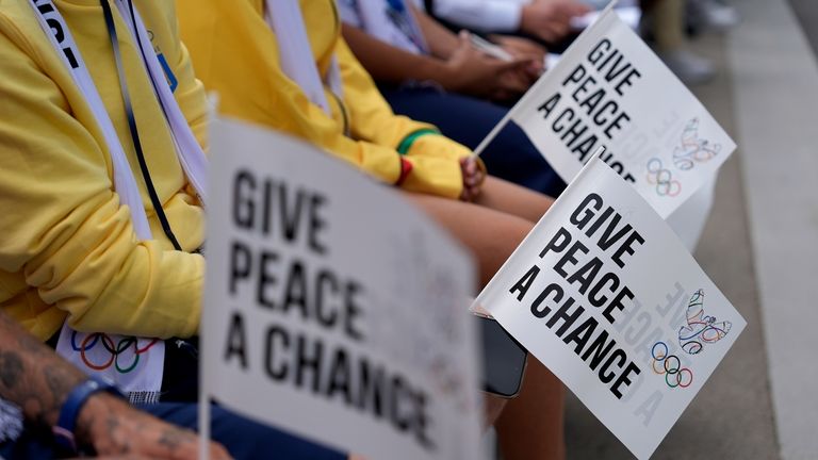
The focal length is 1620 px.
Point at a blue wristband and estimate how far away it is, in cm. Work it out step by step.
Pixel: (77, 406)
Endpoints: (54, 440), (101, 378)
Size in pixels = sqrt((101 - 54)^2 + (440 - 378)^2) = 78 px
Physical size: about 8.0 cm
Distance from the camera = focal length * physical size / size in pixels = 1620 * 8.0 / 78 = 166.2 cm
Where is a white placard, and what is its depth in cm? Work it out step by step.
Pixel: (624, 116)
Endpoints: (547, 71), (714, 171)
Size in pixels = sqrt((714 - 547)^2 + (171 - 71)^2) = 195 px
Physical size: about 26.7 cm
Distance from the camera = focal length * physical size / size in pixels = 1620 * 26.7 / 195 = 221.8 cm
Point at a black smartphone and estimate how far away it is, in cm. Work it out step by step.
Pixel: (501, 359)
Endpoints: (489, 317), (510, 397)
Size in pixels = sqrt((510 - 489)^2 + (397 - 317)^2) = 83 px
Physical size: about 9.2 cm
Distance from the camera = focal length * physical size / size in pixels = 1620 * 9.2 / 83 = 179.6 cm
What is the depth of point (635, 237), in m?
1.878
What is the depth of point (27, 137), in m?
1.725
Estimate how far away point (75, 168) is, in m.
1.763
